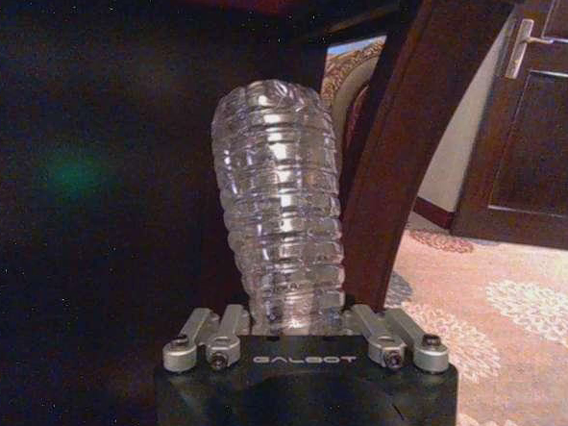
Find the depth of point (347, 76). Reply in plain English.
I'd estimate 105.0 cm.
What depth does the camera see point (534, 106) at? Reply in plain English.
About 173.7 cm.
Find out if point (523, 357) is farther than 40 cm from the camera
Write 1 for yes and 0 for no.
1
What depth would a depth sensor at the camera report for point (564, 282)? Reply in plain English.
Roughly 154.1 cm from the viewpoint.
Where along the depth axis is point (382, 230), counting from the camera? Reply in plain English.
Estimated at 36.5 cm.
Compute the depth of point (448, 48) in camera coordinates. Reply in plain English.
Approximately 27.4 cm.
Along the viewing direction, how far away is point (426, 311)? Reply in plain English.
Depth: 116.9 cm.
